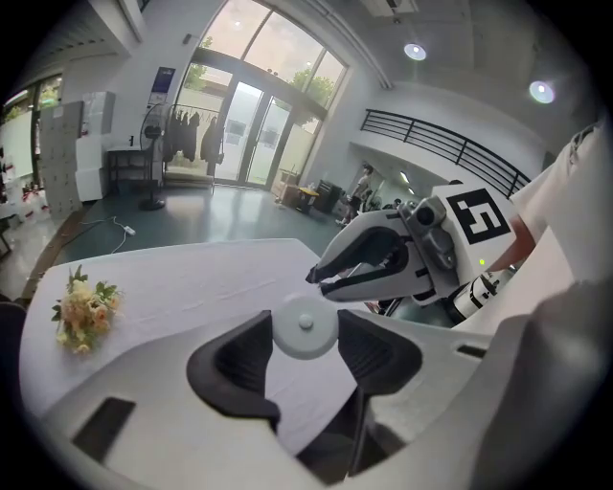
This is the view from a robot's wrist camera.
From where the picture was taken, pixel 256,269 is about 0.5 m away.
The z-distance from the camera to pixel 278,367 is 0.3 m.
Checking pixel 240,169 against pixel 409,220, the one with less depth is pixel 409,220.
From the viewpoint of this photo, pixel 305,189 is 3.5 m away.
The Euclidean distance from pixel 256,269 to pixel 278,367 measures 0.3 m.
The distance from the camera to pixel 332,236 is 3.1 m.
Relative to the camera, pixel 279,170 sits at a depth of 3.9 m.
